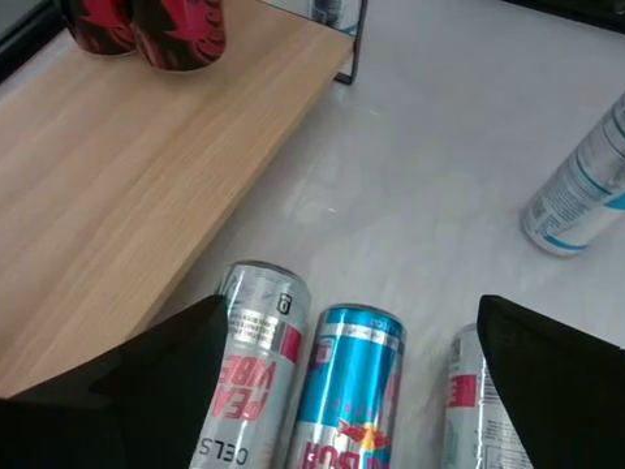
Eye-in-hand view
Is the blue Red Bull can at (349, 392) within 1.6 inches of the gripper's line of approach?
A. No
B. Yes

A.

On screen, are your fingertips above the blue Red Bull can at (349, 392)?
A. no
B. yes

B.

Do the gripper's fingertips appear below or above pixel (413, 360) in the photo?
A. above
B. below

A.

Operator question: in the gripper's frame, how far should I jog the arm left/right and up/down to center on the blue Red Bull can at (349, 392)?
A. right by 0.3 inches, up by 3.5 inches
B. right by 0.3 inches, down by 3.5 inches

B.

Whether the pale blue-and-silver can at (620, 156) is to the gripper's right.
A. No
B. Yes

B.

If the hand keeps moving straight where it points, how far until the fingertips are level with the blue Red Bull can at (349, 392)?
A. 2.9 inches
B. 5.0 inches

A.

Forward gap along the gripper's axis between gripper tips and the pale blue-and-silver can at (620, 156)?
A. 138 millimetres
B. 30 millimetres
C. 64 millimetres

A.

